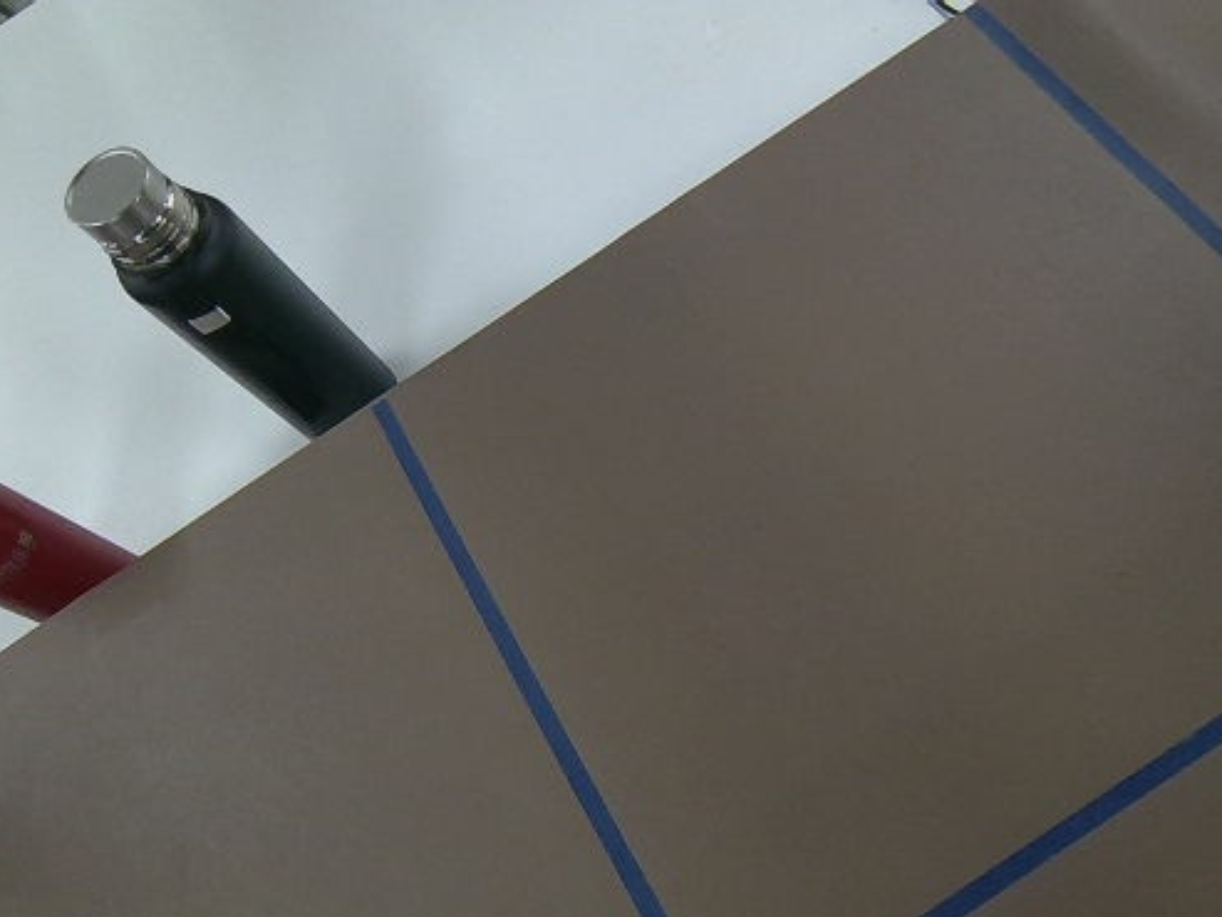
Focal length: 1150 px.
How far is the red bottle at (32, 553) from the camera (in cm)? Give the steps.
Physical span: about 5.9 cm
Edge pixels: (5, 607), (53, 514)
Apparent span = sqrt((53 - 5)^2 + (607 - 514)^2) = 105 px
Depth = focal length * physical span / apparent span = 1150 * 5.9 / 105 = 64.6 cm
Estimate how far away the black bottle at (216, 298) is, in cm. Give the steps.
Physical span: about 6.6 cm
Edge pixels: (181, 334), (267, 248)
Apparent span = sqrt((267 - 181)^2 + (334 - 248)^2) = 122 px
Depth = focal length * physical span / apparent span = 1150 * 6.6 / 122 = 62.2 cm
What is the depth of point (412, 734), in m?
0.572
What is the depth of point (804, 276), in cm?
61.3
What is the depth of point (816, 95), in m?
0.782
